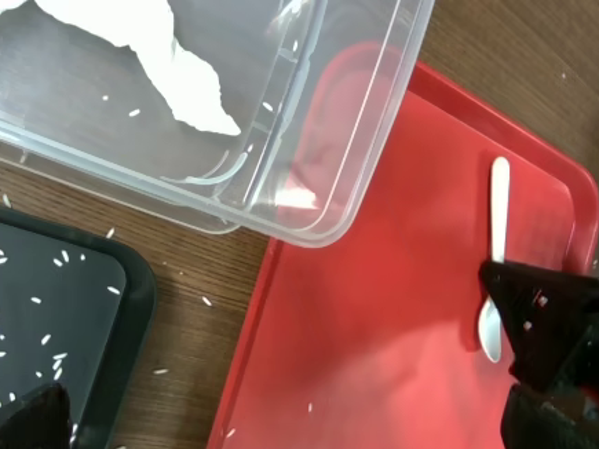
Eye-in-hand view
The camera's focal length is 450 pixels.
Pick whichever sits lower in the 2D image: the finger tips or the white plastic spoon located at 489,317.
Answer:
the finger tips
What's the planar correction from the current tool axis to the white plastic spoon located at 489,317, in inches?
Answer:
right: 6.3 in, down: 5.3 in
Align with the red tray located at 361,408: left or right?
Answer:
right
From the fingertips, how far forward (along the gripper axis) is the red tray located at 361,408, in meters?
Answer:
0.164 m
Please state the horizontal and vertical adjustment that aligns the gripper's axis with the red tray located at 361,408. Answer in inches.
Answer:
right: 2.0 in, down: 6.6 in
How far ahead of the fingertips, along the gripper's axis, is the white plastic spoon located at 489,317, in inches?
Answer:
8.9 in
